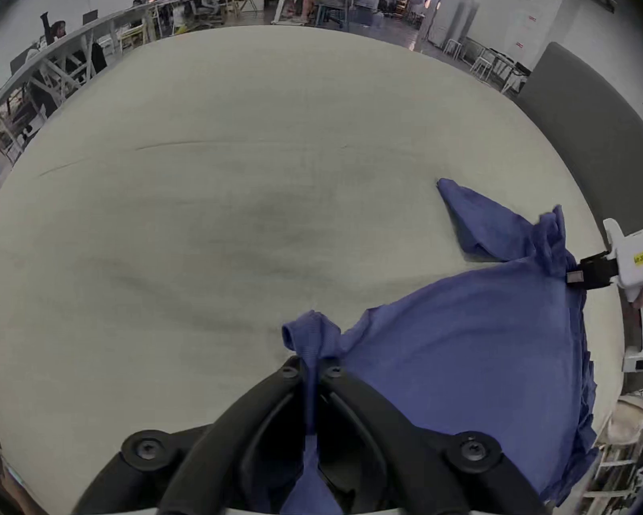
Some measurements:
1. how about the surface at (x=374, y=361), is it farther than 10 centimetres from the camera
yes
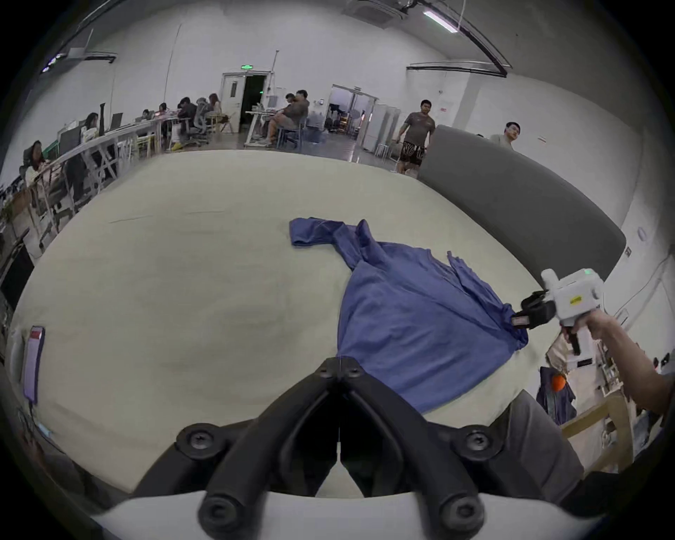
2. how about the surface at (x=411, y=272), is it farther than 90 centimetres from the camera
no
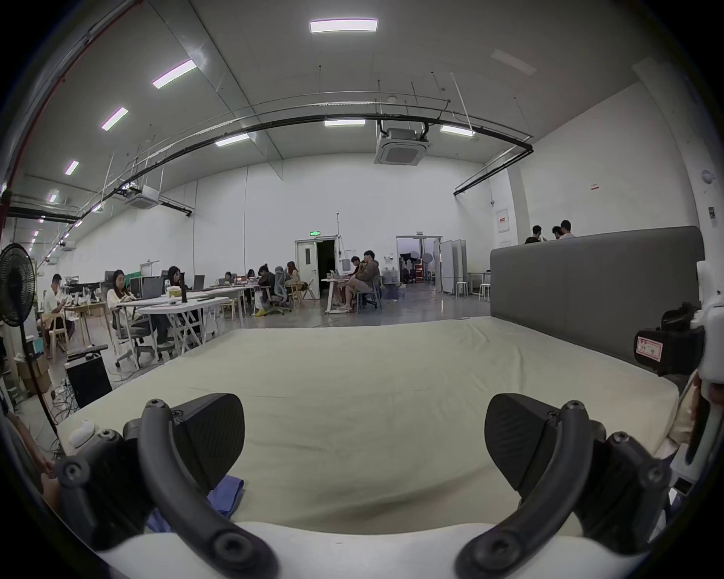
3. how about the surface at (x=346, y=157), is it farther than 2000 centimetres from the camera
no
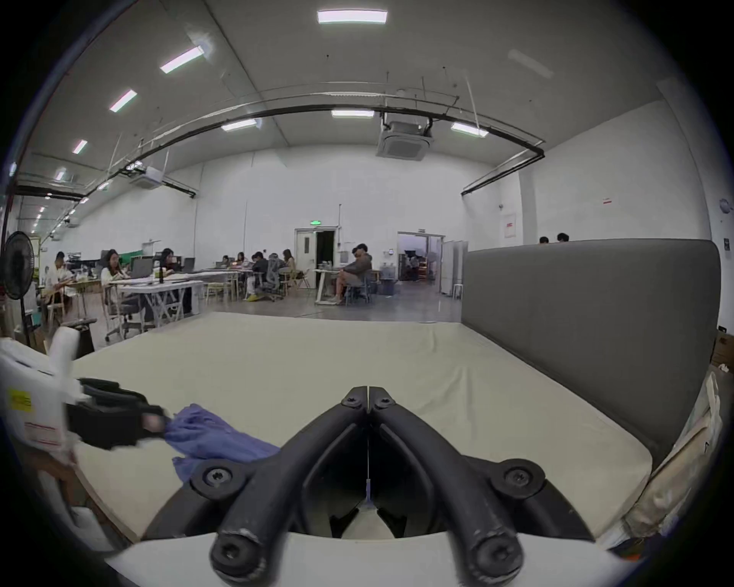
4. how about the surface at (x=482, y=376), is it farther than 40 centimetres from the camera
yes
